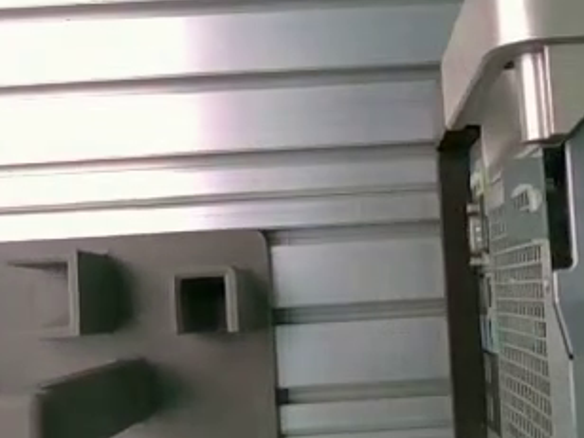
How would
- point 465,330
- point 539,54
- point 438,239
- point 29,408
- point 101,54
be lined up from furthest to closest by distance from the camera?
point 101,54 > point 438,239 > point 465,330 > point 29,408 > point 539,54

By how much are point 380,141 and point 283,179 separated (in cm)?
5.2

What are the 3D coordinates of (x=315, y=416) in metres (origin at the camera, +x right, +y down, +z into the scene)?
(0.012, 0.098, 0.370)

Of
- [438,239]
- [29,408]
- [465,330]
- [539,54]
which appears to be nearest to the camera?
[539,54]

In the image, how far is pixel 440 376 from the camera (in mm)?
367

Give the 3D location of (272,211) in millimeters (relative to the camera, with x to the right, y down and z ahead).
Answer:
(-9, -3, 382)

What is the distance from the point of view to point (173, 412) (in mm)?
371

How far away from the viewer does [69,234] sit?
390mm

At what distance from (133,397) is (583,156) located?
0.767 feet

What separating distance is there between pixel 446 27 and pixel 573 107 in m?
0.186

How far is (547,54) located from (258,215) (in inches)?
7.84

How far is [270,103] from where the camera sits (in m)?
0.387

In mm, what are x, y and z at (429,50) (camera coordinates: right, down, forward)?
(70, -85, 382)

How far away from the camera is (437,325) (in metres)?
0.369

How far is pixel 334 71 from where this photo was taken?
0.386 metres

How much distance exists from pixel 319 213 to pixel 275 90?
66mm

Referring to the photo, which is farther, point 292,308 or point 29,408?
point 292,308

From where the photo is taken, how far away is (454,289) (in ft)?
1.154

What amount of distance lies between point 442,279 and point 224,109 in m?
0.139

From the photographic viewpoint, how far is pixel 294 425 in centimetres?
37.1

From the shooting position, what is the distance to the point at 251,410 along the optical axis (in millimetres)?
368

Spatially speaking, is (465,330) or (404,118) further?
(404,118)

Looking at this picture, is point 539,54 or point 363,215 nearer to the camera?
point 539,54
